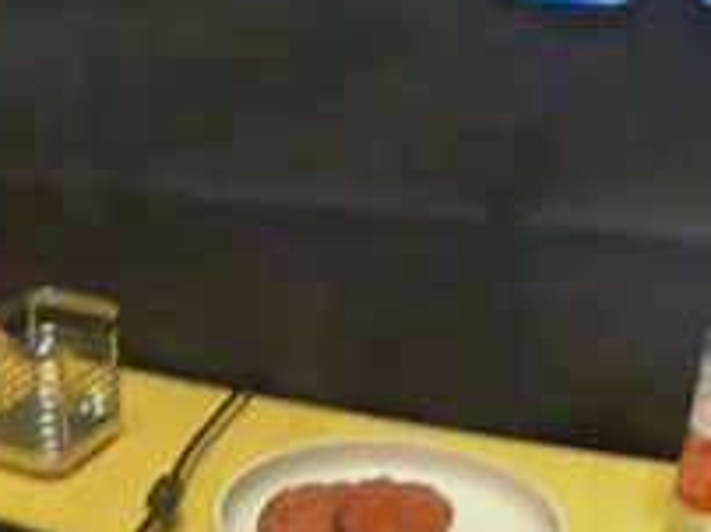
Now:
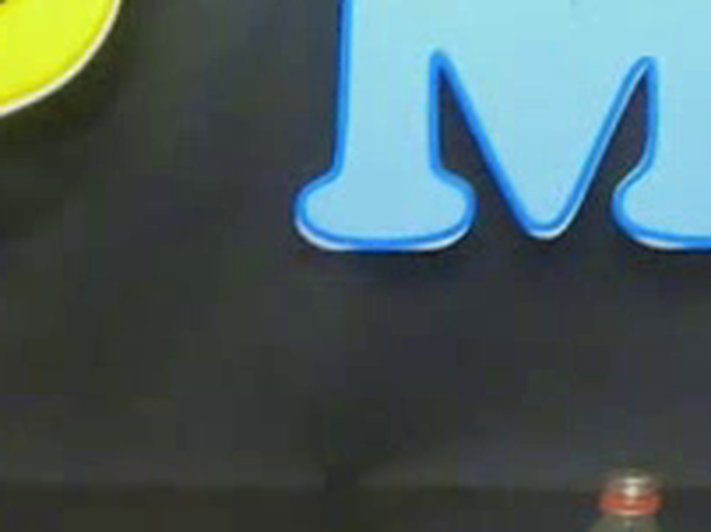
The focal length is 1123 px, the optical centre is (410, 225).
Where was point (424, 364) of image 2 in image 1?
[589, 113]
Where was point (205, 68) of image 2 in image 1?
out of view
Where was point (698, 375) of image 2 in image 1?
out of view
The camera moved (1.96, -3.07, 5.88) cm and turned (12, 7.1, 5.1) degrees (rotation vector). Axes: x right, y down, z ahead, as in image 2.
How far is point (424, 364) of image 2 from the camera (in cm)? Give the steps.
In image 1: (589, 113)
Lens distortion: too large to triangulate
Depth ≈ 70.5 cm
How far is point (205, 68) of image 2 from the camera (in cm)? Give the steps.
In image 1: out of view, so can't triangulate
Depth ≈ 72.6 cm
